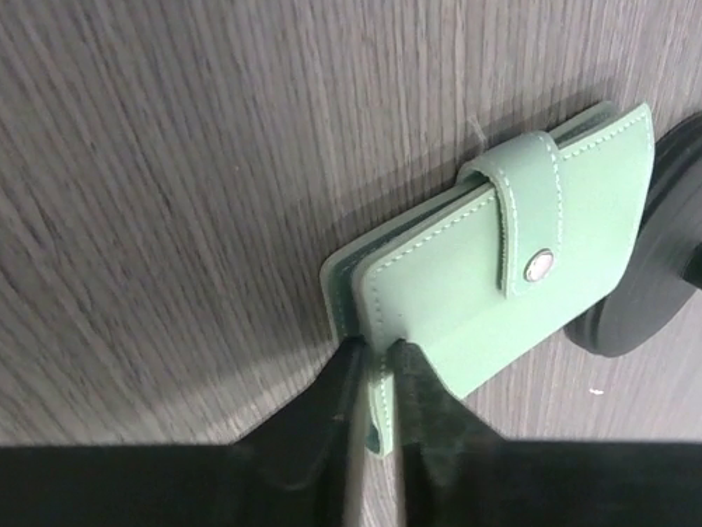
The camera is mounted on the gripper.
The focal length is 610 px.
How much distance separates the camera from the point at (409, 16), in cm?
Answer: 11.7
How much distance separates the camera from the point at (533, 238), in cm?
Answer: 15.7
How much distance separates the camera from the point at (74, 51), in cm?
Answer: 8.6
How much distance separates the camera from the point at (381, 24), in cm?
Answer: 11.4
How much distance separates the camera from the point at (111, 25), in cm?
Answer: 8.7
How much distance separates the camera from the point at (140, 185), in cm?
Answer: 10.1
